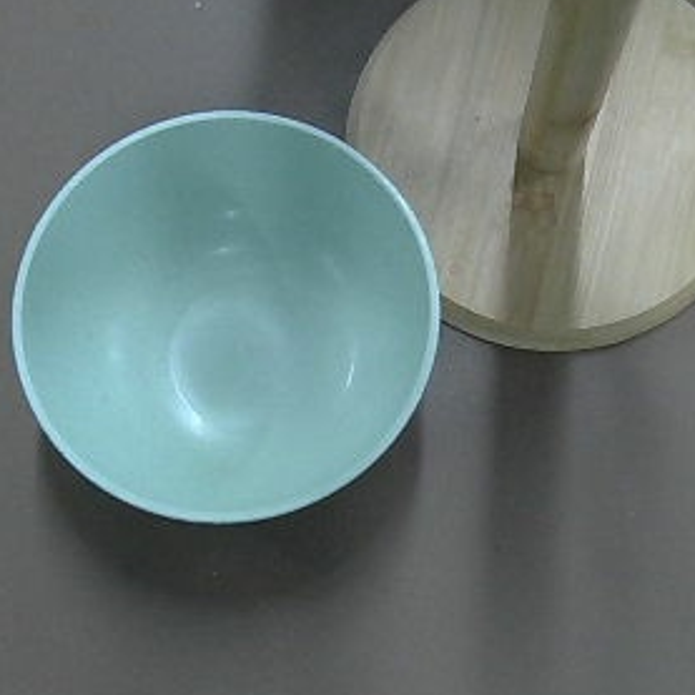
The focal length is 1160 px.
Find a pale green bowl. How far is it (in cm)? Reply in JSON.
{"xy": [229, 287], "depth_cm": 41.5}
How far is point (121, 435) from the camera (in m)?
0.39
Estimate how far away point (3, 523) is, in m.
0.41
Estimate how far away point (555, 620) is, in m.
0.40
